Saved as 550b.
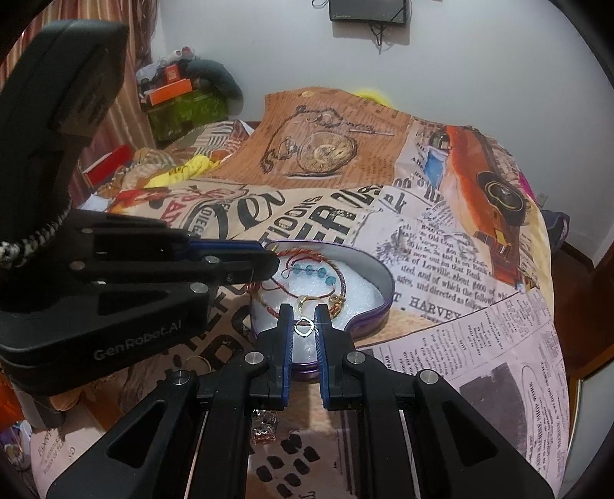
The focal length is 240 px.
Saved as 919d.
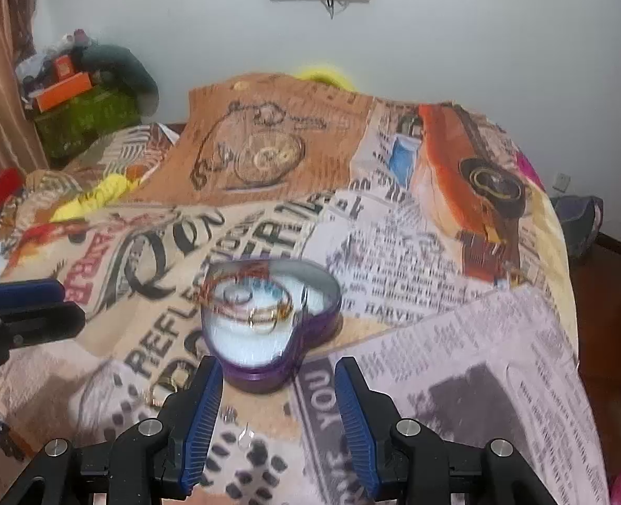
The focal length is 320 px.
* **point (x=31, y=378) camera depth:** 6.8 inches.
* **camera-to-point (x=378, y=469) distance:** 2.5 inches.
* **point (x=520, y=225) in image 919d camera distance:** 19.4 inches.
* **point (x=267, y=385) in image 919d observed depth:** 7.6 inches.
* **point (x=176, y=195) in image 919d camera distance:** 21.2 inches.
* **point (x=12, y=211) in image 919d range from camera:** 25.5 inches.
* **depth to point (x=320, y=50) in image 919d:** 47.7 inches.
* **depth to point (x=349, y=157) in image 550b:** 17.6 inches.
